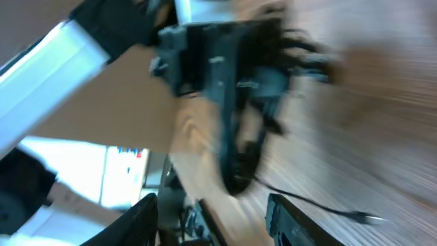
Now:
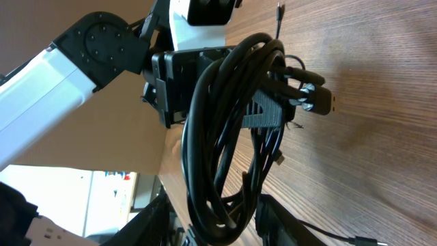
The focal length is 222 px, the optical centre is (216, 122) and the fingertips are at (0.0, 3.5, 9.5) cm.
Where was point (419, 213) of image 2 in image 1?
[415, 190]
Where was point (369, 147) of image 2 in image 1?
[370, 125]
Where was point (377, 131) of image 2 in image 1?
[379, 110]
